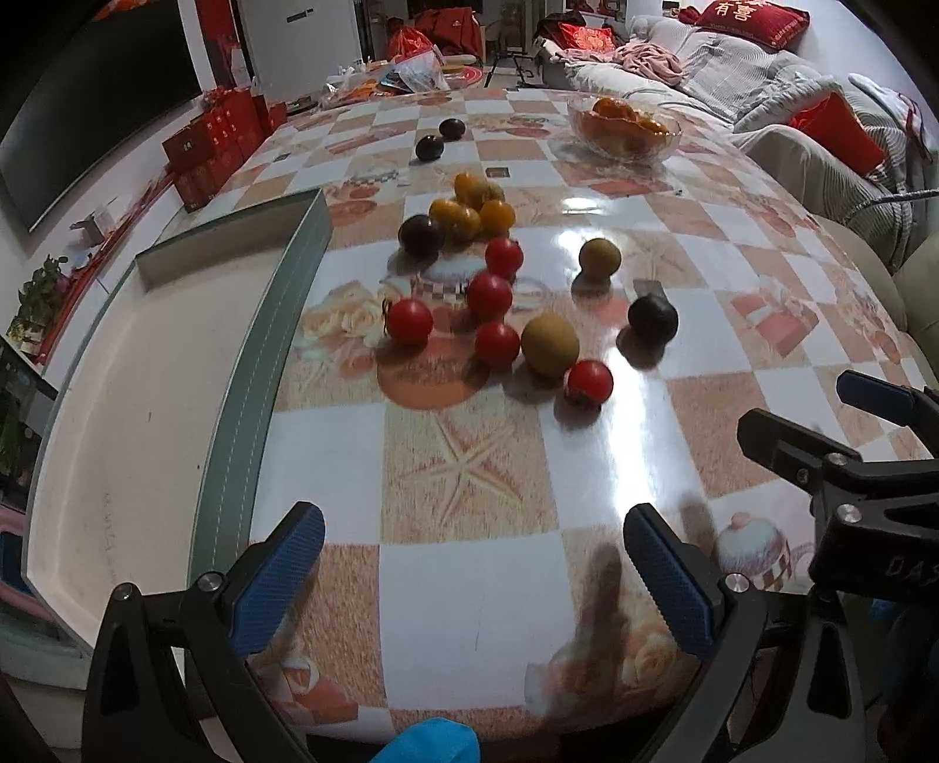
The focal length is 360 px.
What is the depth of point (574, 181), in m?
0.260
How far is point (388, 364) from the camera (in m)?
0.169
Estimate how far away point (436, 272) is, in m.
0.201
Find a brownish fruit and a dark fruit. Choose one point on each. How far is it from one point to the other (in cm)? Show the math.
Brownish fruit: pixel (549, 340), depth ≈ 14.7 cm
Dark fruit: pixel (653, 318), depth ≈ 15.6 cm
Gap across the image ≈ 5.7 cm
Depth gap = 15.6 - 14.7 = 0.9 cm
Straight-line distance = √(gap across the image² + depth gap²) = √(5.7² + 0.9²) = 5.8 cm
